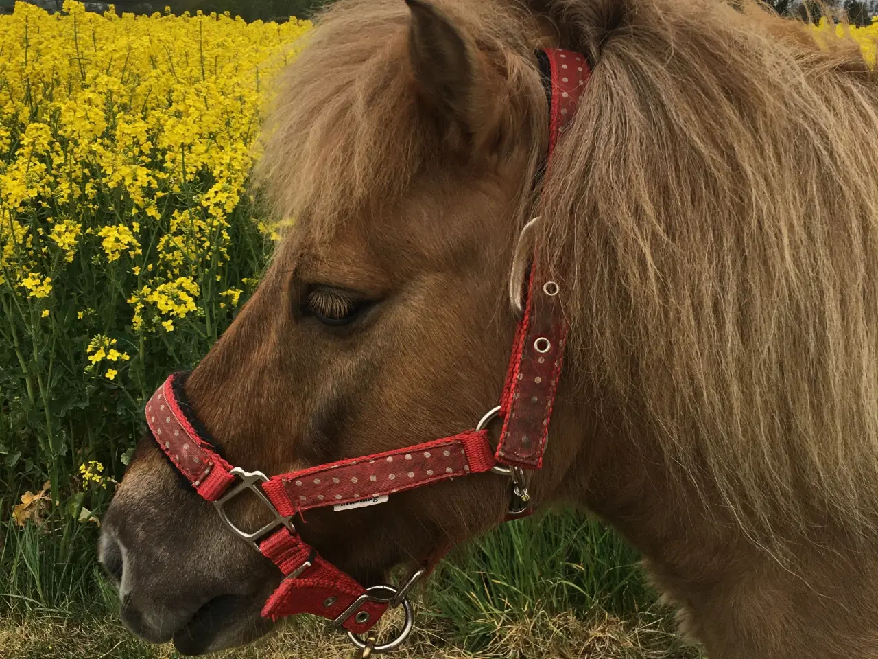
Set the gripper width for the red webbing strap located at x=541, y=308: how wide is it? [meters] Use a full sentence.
Width-wise, the red webbing strap located at x=541, y=308 comes in at 0.022 m.
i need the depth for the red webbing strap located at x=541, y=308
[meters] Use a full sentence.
Measured from the camera, the red webbing strap located at x=541, y=308 is 0.707 m away.
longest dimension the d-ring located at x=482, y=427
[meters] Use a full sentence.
The physical length of the d-ring located at x=482, y=427 comes to roughly 0.041 m.
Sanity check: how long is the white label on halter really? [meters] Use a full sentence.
The estimated length of the white label on halter is 0.036 m.
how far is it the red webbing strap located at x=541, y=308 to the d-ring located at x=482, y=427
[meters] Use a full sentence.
The distance separating the red webbing strap located at x=541, y=308 and the d-ring located at x=482, y=427 is roughly 0.085 m.
